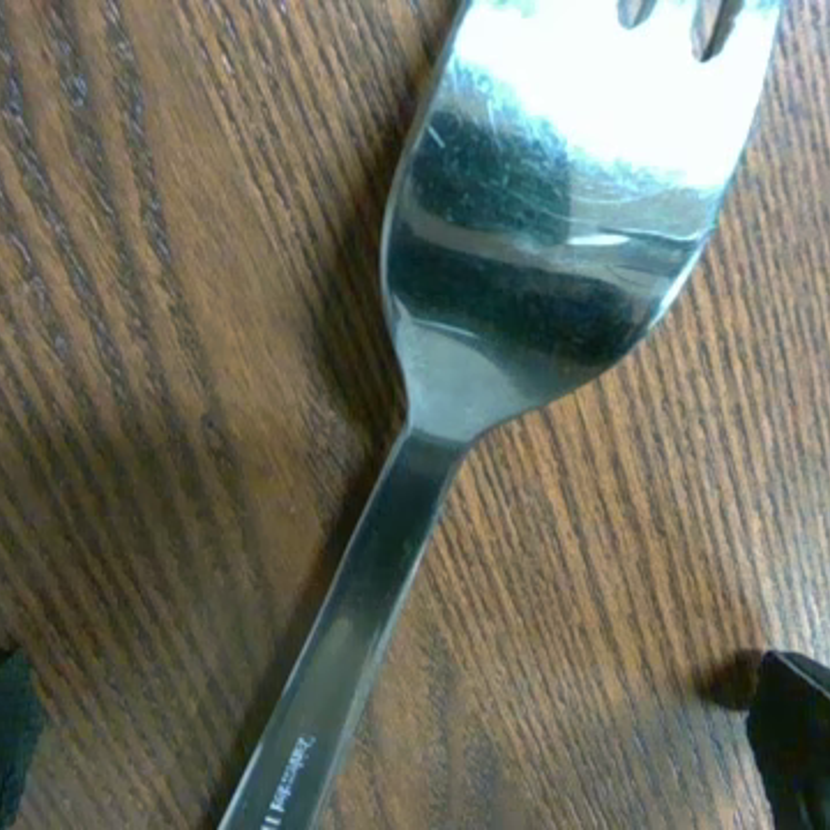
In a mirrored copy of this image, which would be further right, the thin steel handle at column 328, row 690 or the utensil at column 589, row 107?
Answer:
The thin steel handle.
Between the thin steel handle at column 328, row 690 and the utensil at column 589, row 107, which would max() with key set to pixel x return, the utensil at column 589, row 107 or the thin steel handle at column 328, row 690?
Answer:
The utensil.
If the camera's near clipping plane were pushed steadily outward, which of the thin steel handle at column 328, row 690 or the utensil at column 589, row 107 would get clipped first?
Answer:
The utensil.
